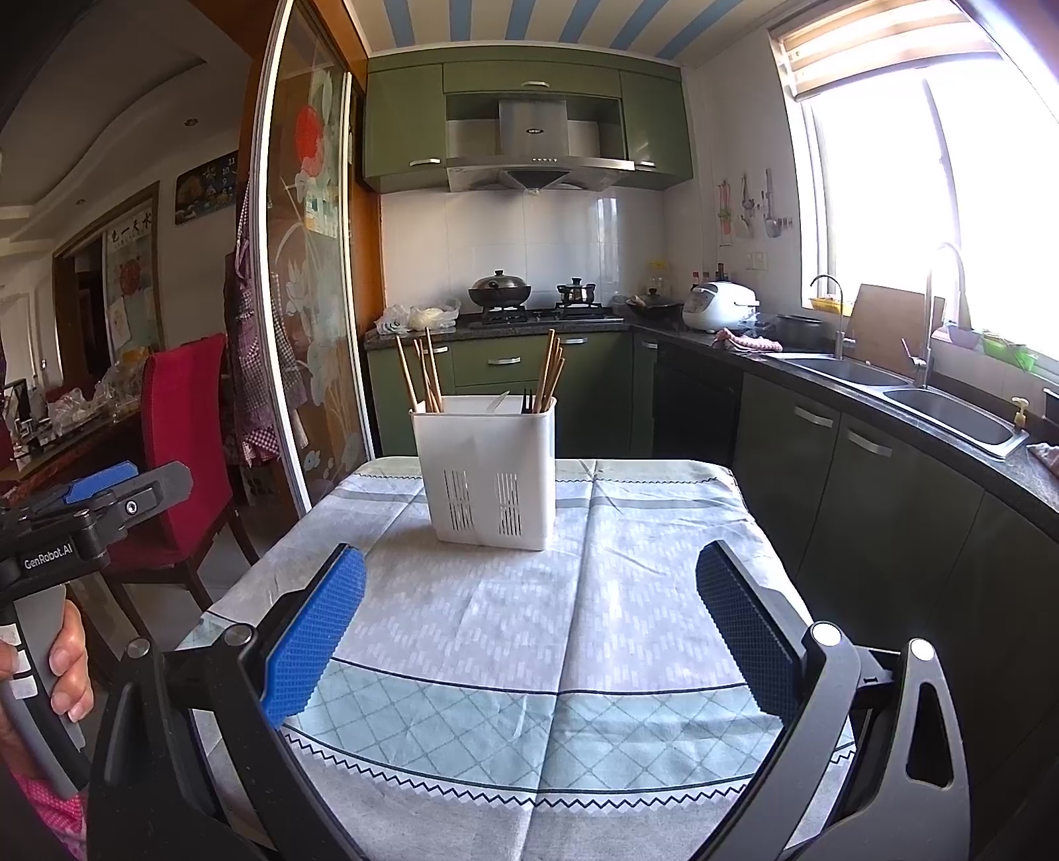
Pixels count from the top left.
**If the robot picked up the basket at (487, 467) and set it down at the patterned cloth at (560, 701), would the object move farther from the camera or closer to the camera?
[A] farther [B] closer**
B

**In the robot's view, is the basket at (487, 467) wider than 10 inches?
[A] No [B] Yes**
A

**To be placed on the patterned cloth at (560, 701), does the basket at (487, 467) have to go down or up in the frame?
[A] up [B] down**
B

